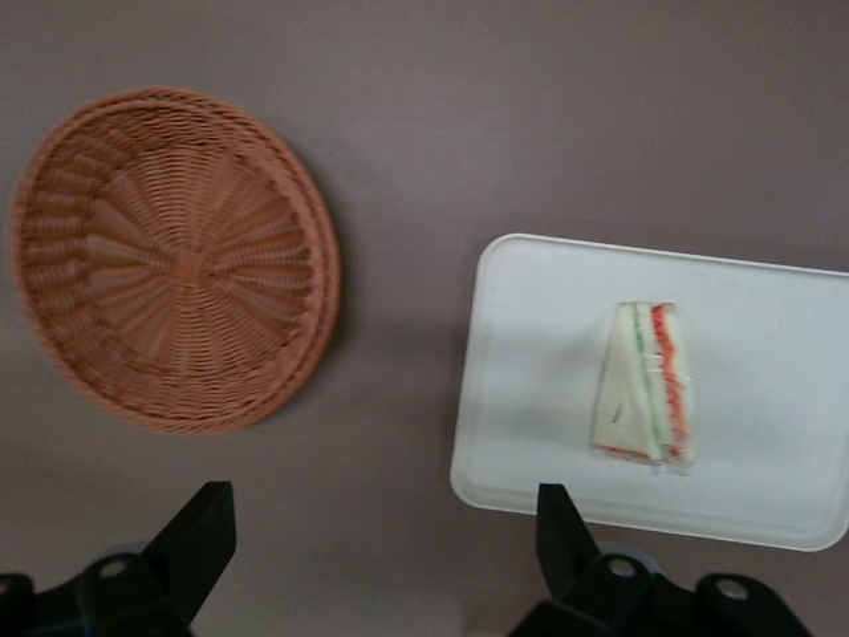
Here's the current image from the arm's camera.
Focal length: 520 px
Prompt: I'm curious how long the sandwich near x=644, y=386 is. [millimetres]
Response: I'd say 149 millimetres.

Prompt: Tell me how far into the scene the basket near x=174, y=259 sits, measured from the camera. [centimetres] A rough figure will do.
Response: Roughly 47 centimetres.

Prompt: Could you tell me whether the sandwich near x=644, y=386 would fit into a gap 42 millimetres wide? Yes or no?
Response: No

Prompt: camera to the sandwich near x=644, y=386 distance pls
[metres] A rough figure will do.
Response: That's 0.47 metres.

